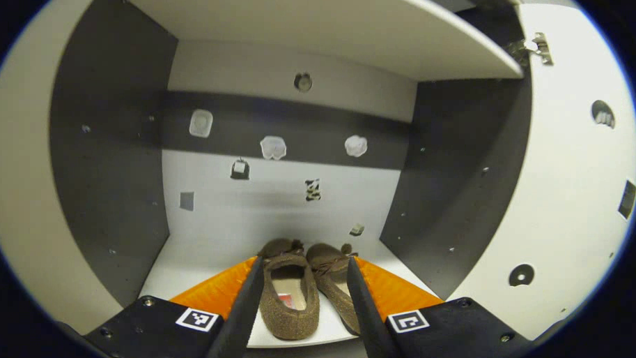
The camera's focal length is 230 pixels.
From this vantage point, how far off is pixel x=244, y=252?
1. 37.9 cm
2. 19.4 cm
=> 1.
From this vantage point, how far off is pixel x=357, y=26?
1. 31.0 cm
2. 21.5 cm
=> 2.
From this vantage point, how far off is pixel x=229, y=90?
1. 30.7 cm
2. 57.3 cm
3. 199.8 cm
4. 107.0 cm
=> 1.
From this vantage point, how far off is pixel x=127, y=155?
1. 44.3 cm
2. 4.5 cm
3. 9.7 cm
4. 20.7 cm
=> 4.
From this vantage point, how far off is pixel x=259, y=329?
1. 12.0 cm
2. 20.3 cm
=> 2.
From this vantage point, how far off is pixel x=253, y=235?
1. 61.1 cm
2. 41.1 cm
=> 2.
